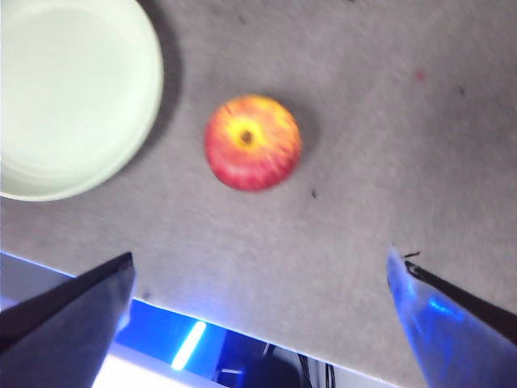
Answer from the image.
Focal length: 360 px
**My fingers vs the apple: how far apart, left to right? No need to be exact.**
left: 8 mm

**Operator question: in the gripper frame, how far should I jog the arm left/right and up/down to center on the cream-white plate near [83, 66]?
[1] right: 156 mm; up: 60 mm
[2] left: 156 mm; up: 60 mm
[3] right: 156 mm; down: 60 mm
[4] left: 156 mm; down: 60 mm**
2

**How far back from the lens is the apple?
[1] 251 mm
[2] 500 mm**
1

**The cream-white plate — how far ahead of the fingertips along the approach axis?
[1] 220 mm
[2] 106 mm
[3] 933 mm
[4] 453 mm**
1

